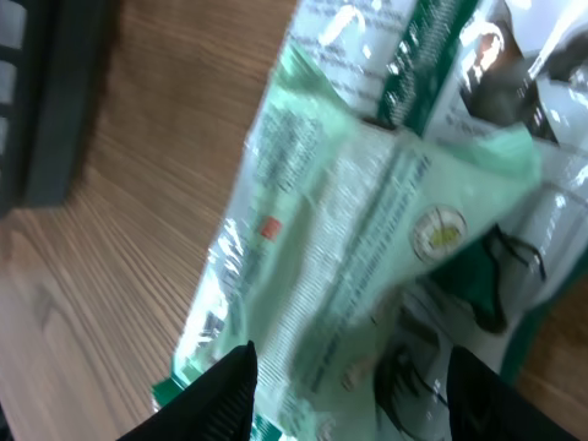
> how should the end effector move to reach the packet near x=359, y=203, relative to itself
2 millimetres right, 41 millimetres up and 2 millimetres forward, relative to the hand.
